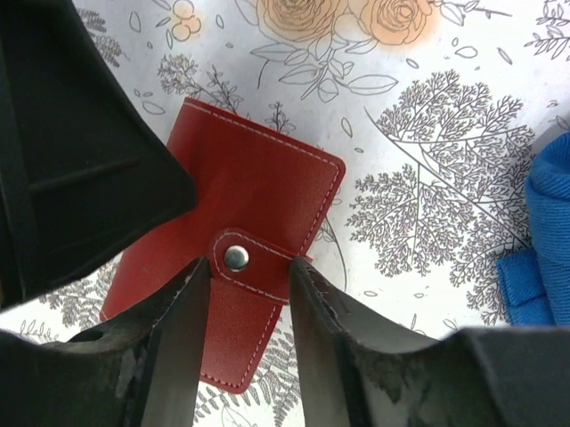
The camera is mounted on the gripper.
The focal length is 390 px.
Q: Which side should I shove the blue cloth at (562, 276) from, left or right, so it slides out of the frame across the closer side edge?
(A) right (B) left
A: B
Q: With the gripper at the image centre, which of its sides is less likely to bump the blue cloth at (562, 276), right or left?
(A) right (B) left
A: B
